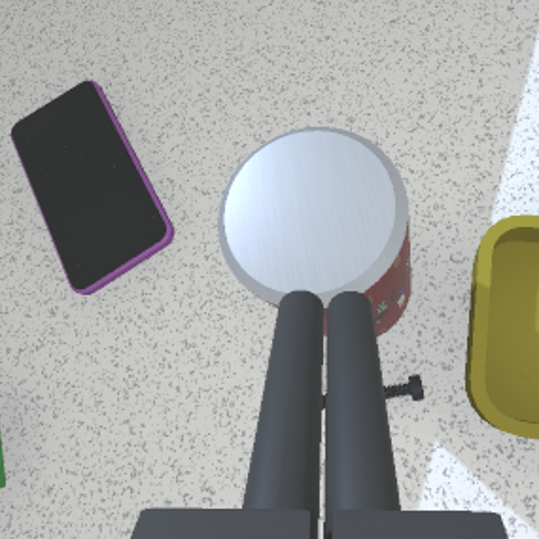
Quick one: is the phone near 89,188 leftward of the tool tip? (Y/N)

Y

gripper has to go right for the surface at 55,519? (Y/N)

N

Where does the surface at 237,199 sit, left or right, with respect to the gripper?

Left

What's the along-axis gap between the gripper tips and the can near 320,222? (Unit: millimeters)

49 millimeters

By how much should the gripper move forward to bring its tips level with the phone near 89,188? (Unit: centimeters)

20.3 centimeters

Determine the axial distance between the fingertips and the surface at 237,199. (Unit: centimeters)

5.9 centimeters

